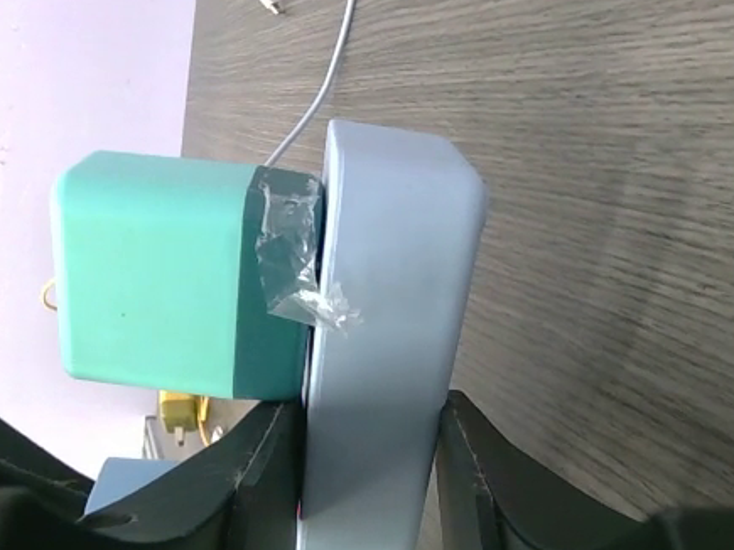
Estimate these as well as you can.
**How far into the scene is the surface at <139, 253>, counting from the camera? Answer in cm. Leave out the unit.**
12

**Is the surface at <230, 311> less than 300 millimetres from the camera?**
yes

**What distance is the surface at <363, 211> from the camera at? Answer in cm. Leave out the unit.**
11

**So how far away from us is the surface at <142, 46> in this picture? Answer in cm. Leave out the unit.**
71

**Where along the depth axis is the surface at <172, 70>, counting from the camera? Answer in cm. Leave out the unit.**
72

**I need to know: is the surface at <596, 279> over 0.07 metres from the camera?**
yes

